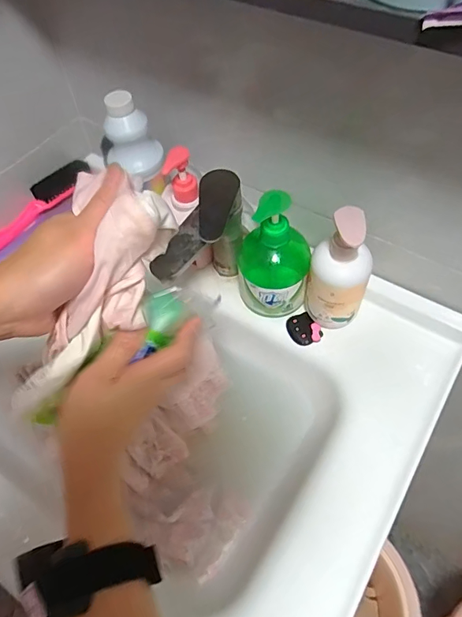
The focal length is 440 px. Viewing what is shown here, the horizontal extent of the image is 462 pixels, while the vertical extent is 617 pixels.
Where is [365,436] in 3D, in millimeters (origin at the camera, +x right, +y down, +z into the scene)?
(139, 132, 457)

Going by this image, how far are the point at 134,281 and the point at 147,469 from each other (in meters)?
0.28

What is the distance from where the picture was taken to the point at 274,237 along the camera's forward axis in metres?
0.45

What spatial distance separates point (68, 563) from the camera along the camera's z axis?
0.25m

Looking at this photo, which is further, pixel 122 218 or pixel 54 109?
pixel 54 109

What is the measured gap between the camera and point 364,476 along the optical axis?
1.402ft

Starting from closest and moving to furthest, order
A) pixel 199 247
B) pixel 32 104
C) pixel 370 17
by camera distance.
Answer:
pixel 370 17, pixel 199 247, pixel 32 104

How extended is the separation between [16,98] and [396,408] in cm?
62.0

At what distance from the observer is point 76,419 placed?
0.29 meters

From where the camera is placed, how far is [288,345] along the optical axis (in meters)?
0.54

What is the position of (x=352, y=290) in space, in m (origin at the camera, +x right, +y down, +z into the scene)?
(0.126, -0.018, 0.455)

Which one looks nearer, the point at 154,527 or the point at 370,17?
the point at 370,17

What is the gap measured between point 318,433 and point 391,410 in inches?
3.25

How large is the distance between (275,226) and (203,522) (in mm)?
323

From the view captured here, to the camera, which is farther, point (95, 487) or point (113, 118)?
point (113, 118)

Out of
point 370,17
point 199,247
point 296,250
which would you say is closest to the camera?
point 370,17

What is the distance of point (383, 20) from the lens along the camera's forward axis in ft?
0.86

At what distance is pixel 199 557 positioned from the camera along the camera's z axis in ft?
1.50

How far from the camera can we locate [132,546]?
26.1cm

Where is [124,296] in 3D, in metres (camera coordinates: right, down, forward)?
(-0.071, -0.008, 0.298)

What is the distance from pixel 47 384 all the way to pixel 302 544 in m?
0.27

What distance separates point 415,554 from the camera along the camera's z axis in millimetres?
1126

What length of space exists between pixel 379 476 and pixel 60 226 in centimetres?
36.1
